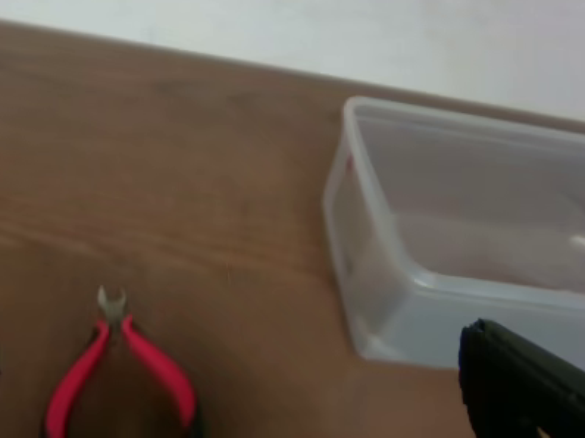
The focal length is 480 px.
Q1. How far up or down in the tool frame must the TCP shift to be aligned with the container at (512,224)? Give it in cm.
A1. down by 16.9 centimetres

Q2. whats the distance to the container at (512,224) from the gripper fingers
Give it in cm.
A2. 44.7 centimetres

